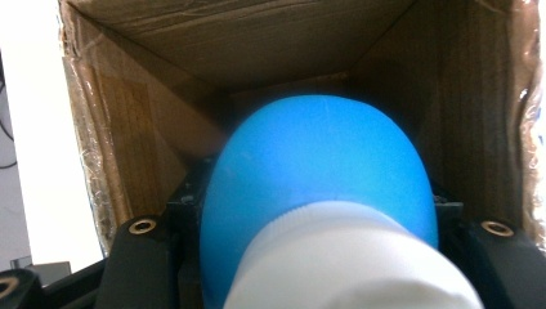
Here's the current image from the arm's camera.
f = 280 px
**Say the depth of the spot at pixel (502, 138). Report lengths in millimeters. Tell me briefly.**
About 66 millimeters from the camera.

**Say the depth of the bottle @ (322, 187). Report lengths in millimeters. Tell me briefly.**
About 70 millimeters from the camera.

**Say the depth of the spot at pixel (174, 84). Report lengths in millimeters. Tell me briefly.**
About 97 millimeters from the camera.

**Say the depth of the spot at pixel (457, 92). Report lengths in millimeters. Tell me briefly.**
About 80 millimeters from the camera.

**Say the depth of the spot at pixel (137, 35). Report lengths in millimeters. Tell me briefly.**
About 78 millimeters from the camera.

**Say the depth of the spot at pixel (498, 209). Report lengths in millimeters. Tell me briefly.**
About 64 millimeters from the camera.

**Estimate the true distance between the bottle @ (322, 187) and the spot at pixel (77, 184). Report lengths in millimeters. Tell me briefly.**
Looks like 272 millimeters.

